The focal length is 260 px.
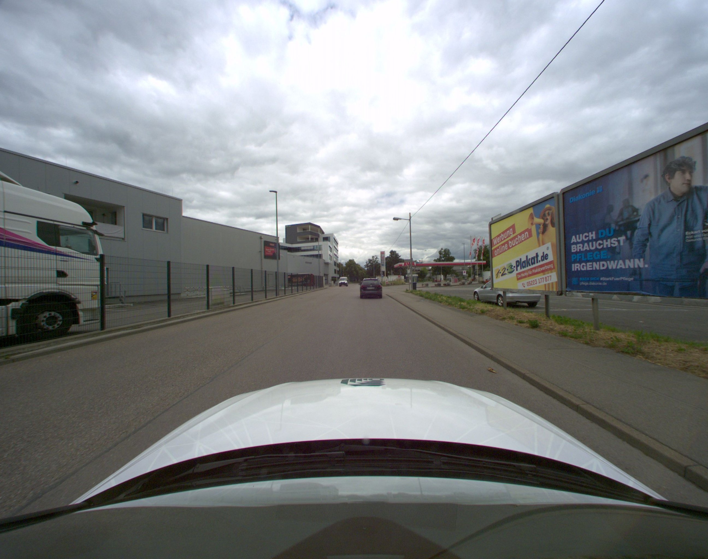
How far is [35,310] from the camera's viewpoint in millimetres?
6277

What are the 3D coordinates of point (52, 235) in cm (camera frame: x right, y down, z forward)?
(-772, -106, 666)

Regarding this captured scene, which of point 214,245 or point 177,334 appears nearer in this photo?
point 177,334

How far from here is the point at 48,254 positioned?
6.67 metres

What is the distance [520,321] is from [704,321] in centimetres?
592

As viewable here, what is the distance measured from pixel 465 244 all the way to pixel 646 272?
172ft

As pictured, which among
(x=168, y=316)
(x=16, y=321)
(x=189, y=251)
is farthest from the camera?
(x=189, y=251)

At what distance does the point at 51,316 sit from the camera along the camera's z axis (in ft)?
21.8

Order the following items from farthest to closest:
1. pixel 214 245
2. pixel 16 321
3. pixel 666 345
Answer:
1. pixel 214 245
2. pixel 16 321
3. pixel 666 345

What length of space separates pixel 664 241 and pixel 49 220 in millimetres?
13407

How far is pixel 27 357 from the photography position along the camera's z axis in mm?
5286

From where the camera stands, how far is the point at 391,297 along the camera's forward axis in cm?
2153

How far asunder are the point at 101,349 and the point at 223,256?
34317 mm

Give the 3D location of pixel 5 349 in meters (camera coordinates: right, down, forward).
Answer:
(-7.14, 1.43, 5.35)

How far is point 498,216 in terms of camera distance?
1014 cm

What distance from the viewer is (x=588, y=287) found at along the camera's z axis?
6.21 metres

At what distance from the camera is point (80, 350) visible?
594 cm

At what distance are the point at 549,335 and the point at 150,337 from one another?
10.3 metres

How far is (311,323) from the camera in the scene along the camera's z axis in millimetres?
9543

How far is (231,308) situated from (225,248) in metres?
26.8

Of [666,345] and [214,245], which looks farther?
[214,245]

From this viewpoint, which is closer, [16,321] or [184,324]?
[16,321]

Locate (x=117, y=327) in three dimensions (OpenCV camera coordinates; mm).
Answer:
(-7166, 1449, 7855)
